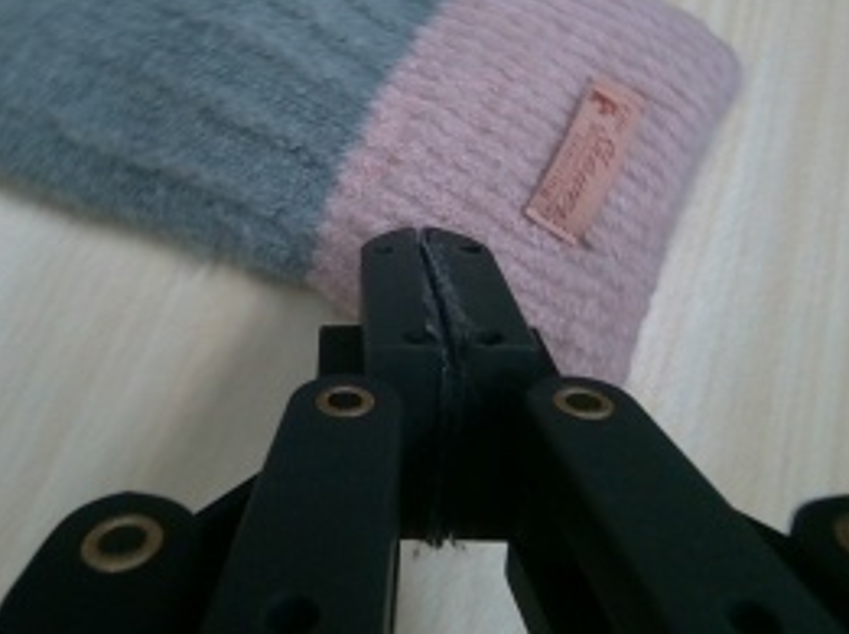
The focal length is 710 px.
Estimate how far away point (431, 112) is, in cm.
13.6
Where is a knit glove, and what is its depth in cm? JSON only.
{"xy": [268, 50], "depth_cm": 13.2}
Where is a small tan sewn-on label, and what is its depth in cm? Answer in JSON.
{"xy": [590, 157], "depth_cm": 13.9}
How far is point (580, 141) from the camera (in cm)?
14.0
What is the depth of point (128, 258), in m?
0.117
